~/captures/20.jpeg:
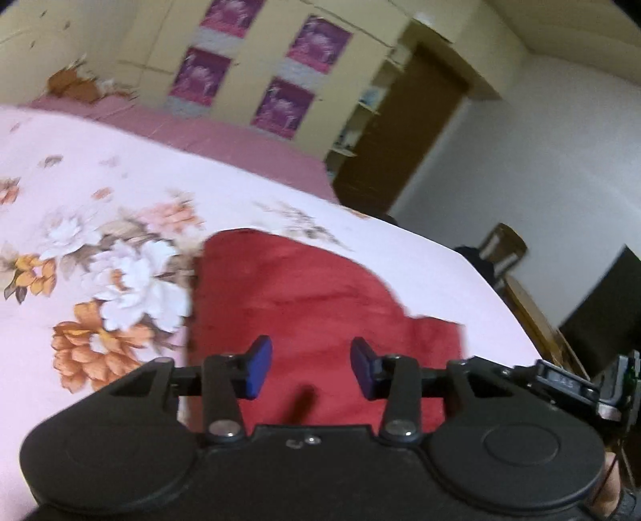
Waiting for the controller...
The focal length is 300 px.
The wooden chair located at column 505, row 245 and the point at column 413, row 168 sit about 1.6 m from each other.
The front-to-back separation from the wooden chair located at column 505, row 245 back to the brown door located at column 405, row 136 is 0.9 m.
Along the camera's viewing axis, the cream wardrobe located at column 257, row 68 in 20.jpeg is 2.0 m out.
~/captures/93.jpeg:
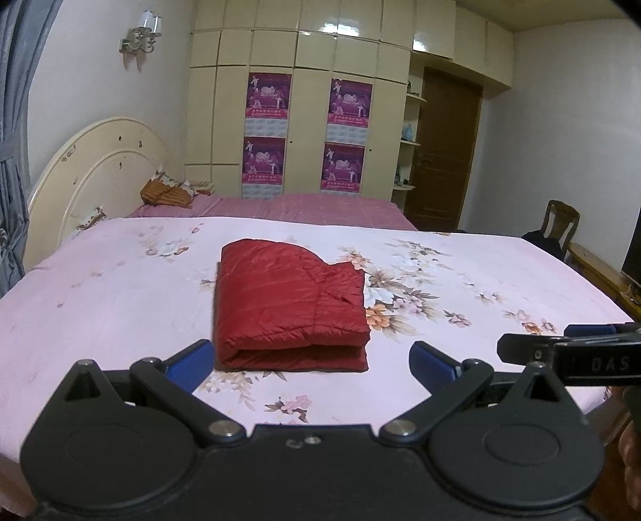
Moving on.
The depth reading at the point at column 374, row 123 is 2.6 m.
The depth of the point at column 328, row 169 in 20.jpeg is 3.0 m.
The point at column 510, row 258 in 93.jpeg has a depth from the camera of 0.9 m.
